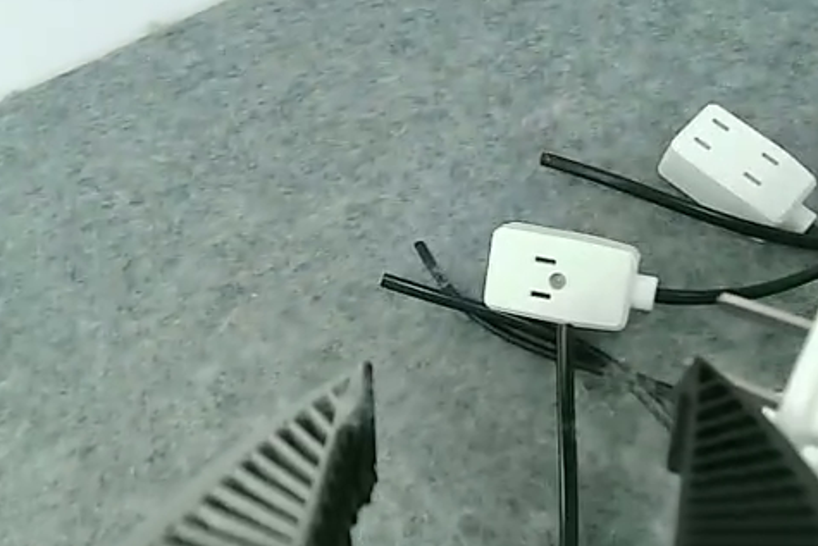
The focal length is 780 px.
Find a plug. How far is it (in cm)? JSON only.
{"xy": [722, 162], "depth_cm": 28.1}
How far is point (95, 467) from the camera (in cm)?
26.7
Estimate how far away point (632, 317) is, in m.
0.271
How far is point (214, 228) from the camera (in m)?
0.321
